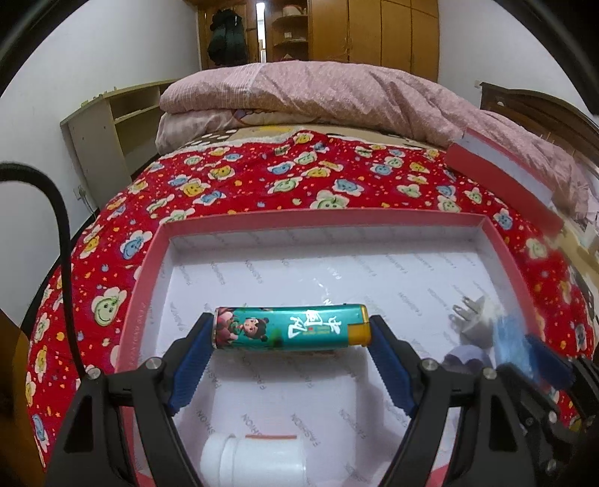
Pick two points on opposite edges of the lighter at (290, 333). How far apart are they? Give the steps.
True size ≈ 2.2 cm
Edges: (290, 306), (291, 350)
Size in pixels = √((291 − 290)² + (350 − 306)²) = 44 px
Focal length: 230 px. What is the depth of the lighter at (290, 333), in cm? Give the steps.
Depth = focal length × true size ÷ size in pixels = 230 × 2.2 ÷ 44 = 11.5 cm
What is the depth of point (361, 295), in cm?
14.7
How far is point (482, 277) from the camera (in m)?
0.15
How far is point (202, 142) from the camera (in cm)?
48.4
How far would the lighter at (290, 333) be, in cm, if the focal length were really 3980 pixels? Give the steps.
Depth = focal length × true size ÷ size in pixels = 3980 × 2.2 ÷ 44 = 199.0 cm
